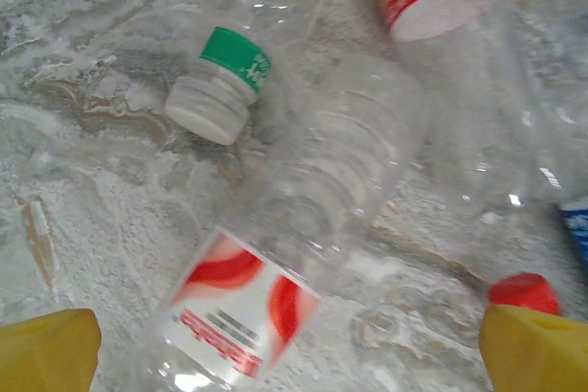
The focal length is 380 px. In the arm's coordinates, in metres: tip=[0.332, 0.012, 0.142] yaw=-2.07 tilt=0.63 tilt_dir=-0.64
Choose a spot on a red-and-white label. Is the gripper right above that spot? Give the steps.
Red-and-white label: at (240, 309)
Where the gripper would land: (271, 299)
Gap right in the image ≈ -0.013 m
Gap up in the image ≈ -0.004 m
Image right, in the arm's axes = (cos(yaw), sin(yaw)) = (cos(-2.07), sin(-2.07)) = (-0.479, -0.878)
Image up, in the arm's axes = (-sin(yaw), cos(yaw)) = (0.878, -0.479)
Move = gap right · image right + gap up · image up = -0.013 · (-0.479, -0.878) + (-0.004) · (0.878, -0.479) = (0.003, 0.013) m
Goal = tip + move = (0.332, 0.012) + (0.003, 0.013) = (0.335, 0.025) m
Length of the move = √(0.003² + 0.013²) = 0.013 m
Lined up (within 0.02 m)? 0.013 < 0.02, so yes
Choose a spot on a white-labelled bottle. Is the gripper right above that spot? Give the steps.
White-labelled bottle: at (217, 335)
Where the gripper would land: (271, 299)
Gap right in the image ≈ -0.021 m
Gap up in the image ≈ -0.013 m
Image right, in the arm's axes = (cos(yaw), sin(yaw)) = (cos(-2.07), sin(-2.07)) = (-0.479, -0.878)
Image up, in the arm's axes = (-sin(yaw), cos(yaw)) = (0.878, -0.479)
Move = gap right · image right + gap up · image up = -0.021 · (-0.479, -0.878) + (-0.013) · (0.878, -0.479) = (-0.001, 0.025) m
Goal = tip + move = (0.332, 0.012) + (-0.001, 0.025) = (0.331, 0.037) m
Length of the move = √((-0.001)² + 0.025²) = 0.025 m
Lined up (within 0.02 m)? 0.025 ≥ 0.02, so no
